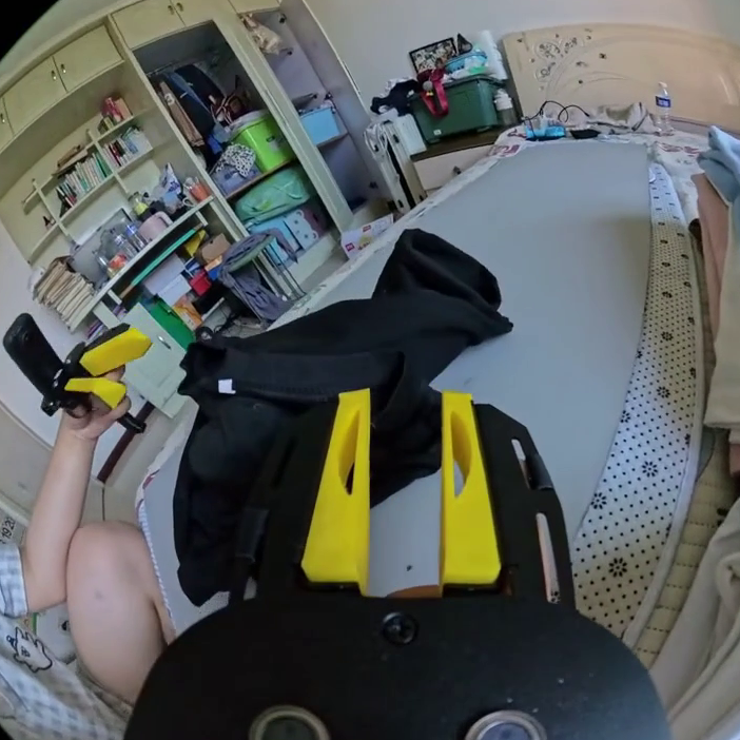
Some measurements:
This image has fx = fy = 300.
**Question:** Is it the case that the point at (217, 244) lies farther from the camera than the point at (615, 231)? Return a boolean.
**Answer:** True

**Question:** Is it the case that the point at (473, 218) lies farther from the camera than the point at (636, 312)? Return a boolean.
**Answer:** True

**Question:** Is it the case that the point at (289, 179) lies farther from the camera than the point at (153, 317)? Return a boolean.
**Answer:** True

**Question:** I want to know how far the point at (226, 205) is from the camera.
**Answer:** 8.4 ft

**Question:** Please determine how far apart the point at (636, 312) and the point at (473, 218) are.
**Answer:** 1.8 ft

